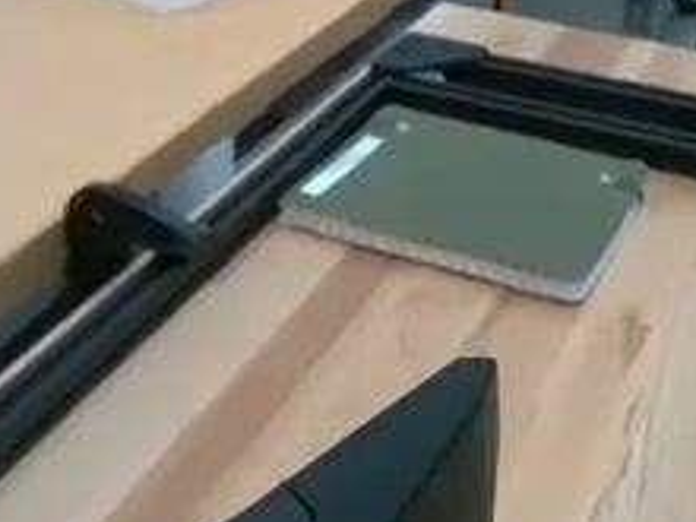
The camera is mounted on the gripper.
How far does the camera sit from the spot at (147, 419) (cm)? 46.4
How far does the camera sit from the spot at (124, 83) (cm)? 68.7
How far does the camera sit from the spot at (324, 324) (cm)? 50.7
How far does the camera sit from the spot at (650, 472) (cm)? 41.5
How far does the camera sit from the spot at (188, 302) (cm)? 52.7
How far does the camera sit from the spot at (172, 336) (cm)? 50.7
